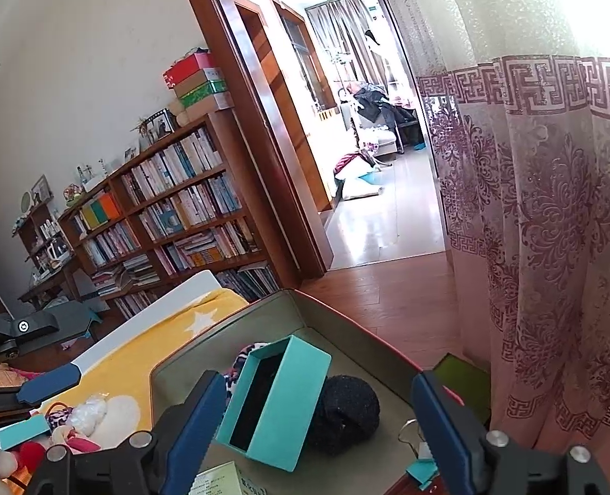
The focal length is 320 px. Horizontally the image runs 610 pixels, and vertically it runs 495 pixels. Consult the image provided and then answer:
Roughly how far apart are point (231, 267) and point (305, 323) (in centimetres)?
149.0

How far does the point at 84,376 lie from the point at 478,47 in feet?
2.558

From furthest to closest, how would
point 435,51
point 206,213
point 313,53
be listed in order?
point 313,53
point 206,213
point 435,51

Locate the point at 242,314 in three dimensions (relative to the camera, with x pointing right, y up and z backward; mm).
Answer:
(-66, -69, -321)

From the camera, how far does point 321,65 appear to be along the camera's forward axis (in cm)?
413.3

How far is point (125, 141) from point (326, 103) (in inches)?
120.95

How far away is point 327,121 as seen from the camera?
11.857ft

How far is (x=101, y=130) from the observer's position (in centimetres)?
170.1

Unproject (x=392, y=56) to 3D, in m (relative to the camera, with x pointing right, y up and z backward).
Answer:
(1.072, 2.519, -3.451)

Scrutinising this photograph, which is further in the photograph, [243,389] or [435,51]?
[435,51]

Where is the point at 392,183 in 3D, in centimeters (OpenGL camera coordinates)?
(88.9, 67.4, -313.7)

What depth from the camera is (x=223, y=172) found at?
1.528 m

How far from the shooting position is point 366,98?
165.60 inches

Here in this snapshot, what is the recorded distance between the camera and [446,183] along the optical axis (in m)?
0.710

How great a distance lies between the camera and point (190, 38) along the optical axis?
4.404 ft

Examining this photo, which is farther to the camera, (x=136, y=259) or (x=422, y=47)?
(x=136, y=259)

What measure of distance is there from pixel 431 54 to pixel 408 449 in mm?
710

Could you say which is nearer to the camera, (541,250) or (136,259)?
(541,250)

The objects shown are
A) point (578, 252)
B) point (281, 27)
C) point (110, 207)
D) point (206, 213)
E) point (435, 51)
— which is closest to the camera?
point (578, 252)

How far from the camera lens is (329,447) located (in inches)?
7.69

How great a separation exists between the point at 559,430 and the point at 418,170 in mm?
3349

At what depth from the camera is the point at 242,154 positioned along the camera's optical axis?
154.8 centimetres

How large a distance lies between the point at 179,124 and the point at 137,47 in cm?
65.3
